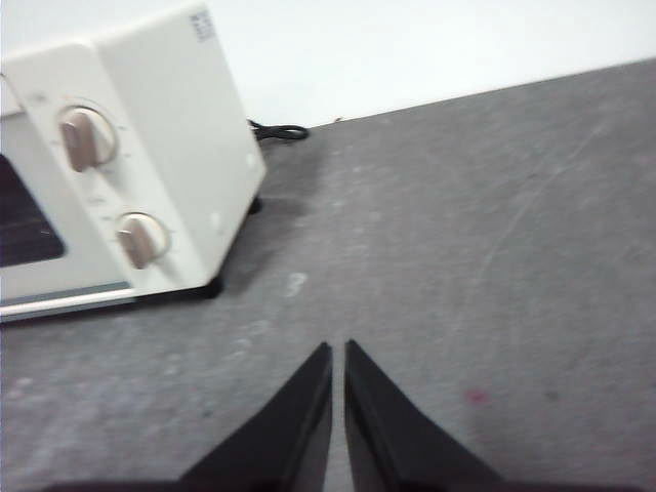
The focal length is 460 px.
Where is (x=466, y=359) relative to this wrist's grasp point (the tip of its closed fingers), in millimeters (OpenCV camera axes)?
(75, 37, 147)

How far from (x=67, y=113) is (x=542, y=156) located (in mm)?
410

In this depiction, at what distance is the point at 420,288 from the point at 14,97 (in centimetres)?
28.7

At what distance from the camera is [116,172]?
0.300m

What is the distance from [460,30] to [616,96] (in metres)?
0.212

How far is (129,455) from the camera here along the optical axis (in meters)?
0.267

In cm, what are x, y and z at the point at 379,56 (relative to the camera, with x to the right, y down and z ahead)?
(6.0, -26.1, 64.3)

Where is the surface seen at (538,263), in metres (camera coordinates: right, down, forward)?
(0.142, 0.014, 0.326)

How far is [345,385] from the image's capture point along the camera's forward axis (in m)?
0.104

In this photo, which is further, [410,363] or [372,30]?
[372,30]

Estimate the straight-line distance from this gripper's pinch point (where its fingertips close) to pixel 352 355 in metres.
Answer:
0.013

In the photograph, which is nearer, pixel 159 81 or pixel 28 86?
pixel 28 86

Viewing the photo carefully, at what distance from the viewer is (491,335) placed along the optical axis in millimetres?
280

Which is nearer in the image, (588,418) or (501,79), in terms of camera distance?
(588,418)

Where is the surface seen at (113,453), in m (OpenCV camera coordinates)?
(-0.130, 0.122, 0.270)

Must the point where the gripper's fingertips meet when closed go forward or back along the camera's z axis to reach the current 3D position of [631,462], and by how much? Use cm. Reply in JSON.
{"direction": "forward", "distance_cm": 7.8}

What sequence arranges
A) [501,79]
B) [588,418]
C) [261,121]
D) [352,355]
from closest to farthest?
[352,355]
[588,418]
[501,79]
[261,121]

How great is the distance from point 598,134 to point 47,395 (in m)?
0.539

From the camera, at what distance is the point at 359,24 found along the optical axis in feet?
2.037

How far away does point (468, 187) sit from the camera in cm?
44.4

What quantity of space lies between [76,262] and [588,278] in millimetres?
364

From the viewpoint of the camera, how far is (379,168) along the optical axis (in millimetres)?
526

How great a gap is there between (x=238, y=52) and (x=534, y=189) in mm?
449

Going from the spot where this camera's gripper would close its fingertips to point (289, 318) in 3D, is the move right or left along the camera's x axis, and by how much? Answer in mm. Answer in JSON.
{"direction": "left", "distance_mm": 35}

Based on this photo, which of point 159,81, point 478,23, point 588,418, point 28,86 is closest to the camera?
point 588,418

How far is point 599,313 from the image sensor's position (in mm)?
276

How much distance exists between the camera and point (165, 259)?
0.336 m
